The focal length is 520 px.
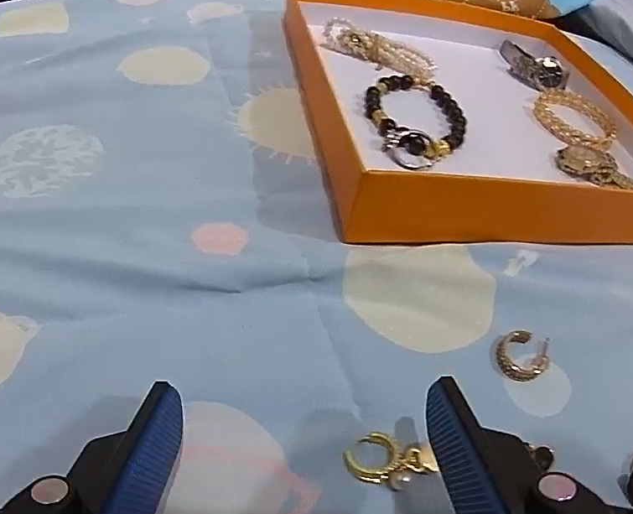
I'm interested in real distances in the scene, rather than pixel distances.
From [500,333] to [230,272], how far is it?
93 mm

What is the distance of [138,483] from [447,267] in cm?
12.9

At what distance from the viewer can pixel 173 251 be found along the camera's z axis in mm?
169

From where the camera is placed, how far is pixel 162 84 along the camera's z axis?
0.782 ft

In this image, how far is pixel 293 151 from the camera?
0.707 feet

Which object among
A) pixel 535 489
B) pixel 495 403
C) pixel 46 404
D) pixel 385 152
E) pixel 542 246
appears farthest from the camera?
pixel 385 152

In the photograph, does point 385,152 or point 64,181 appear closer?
point 64,181

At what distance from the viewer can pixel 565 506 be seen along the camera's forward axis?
0.227 ft

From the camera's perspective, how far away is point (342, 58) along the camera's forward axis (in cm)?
28.8

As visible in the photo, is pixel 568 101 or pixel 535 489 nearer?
pixel 535 489

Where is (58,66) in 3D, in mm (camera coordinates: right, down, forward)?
(-138, -102, 239)

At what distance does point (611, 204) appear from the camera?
0.618ft

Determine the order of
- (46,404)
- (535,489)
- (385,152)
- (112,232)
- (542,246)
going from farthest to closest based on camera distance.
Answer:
(385,152), (542,246), (112,232), (46,404), (535,489)

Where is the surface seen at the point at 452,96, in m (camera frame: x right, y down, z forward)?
(0.078, -0.091, 0.277)

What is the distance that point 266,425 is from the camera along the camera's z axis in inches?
5.28

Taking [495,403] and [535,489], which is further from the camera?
[495,403]

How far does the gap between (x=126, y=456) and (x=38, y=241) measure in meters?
0.107

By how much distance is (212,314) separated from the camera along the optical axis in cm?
15.5

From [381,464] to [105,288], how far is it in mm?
99

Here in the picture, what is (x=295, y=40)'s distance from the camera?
10.46 inches

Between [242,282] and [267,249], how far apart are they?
1.7cm

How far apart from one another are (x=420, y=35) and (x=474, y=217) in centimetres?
20.6

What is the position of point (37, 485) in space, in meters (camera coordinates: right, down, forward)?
(-0.048, 0.040, 0.074)
